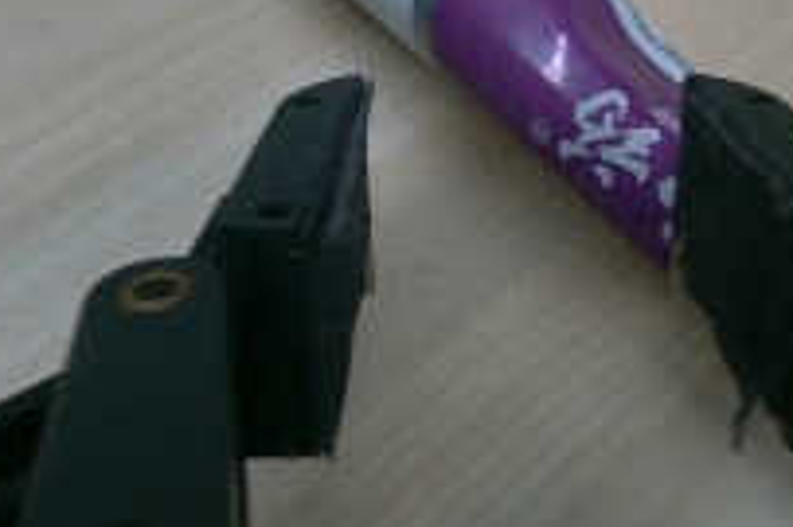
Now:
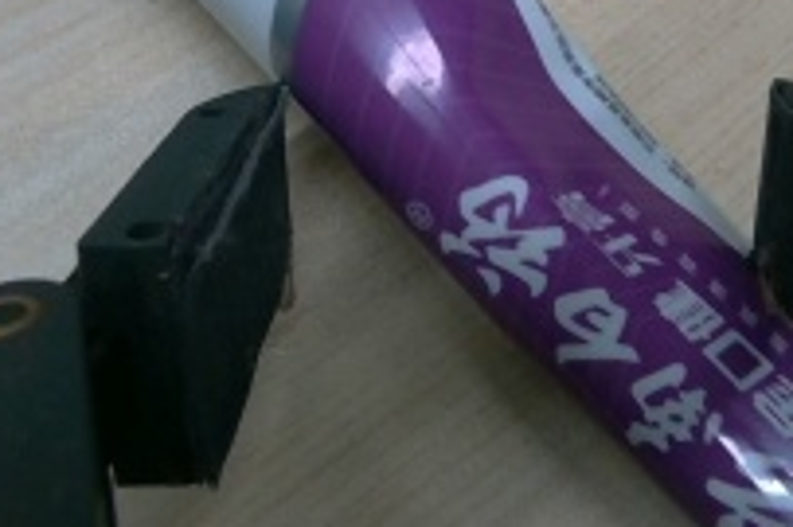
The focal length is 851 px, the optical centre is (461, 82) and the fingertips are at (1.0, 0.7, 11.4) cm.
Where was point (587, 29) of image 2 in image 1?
[652, 18]
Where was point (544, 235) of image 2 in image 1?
[644, 133]
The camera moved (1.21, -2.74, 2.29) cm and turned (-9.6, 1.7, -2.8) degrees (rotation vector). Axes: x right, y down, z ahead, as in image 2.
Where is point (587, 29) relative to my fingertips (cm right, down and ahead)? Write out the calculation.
In image 1: (652, 18)
Lens distortion: small
Without the rotation = (652, 18) rotated by (9.6, -1.7, 2.8) degrees = (637, -119)
Disparity in y = -119 - 29 = -148 px
Pixels from centre = -119 - 82 = -201 px
Depth = (focal length * move down - pixels from centre * move ahead) / disparity = (851 * (-2.74) - (-201) * 2.29) / (-148) = (-2331.74 - (-460.29)) / (-148) = -1871.45 / (-148) = 12.6 cm
Right of the camera = (x - centre x) * depth / focal length = (587 - 461) * 12.6 / 851 = 1.9 cm
Down from the camera = (y - centre y) * depth / focal length = (29 - 82) * 12.6 / 851 = -0.8 cm
From the fingertips = (right, down, depth) - fingertips = (1.9, -0.8, 12.6) - (1.0, 0.7, 11.4) = (0.9, -1.5, 1.2) cm
Between the fingers? no
